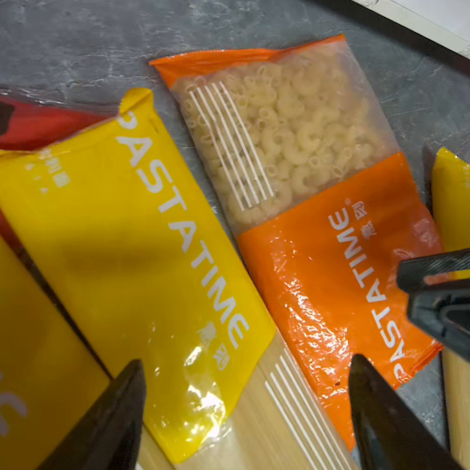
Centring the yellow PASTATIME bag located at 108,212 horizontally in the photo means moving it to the right.
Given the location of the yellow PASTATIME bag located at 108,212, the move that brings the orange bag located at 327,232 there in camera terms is 5 inches to the left, 1 inch up and 3 inches back.
